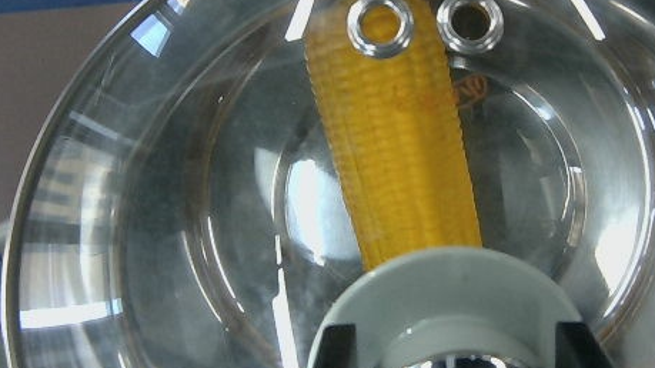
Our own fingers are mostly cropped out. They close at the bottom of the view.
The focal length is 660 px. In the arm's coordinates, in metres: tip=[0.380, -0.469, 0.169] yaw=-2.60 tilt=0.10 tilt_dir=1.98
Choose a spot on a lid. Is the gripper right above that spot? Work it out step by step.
Lid: at (410, 66)
Spot straight below the gripper: (455, 359)
Gap right in the image ≈ -0.010 m
Gap up in the image ≈ 0.062 m
Image right, in the arm's axes = (cos(yaw), sin(yaw)) = (cos(-2.60), sin(-2.60)) = (-0.857, -0.516)
Image up, in the arm's axes = (-sin(yaw), cos(yaw)) = (0.516, -0.857)
Move = gap right × image right + gap up × image up = -0.010 × (-0.857, -0.516) + 0.062 × (0.516, -0.857) = (0.041, -0.048) m
Goal = tip + move = (0.380, -0.469) + (0.041, -0.048) = (0.421, -0.517) m
Distance to move = √(0.041² + (-0.048)²) = 0.063 m
Lined up (within 0.02 m)? 0.063 ≥ 0.02, so no
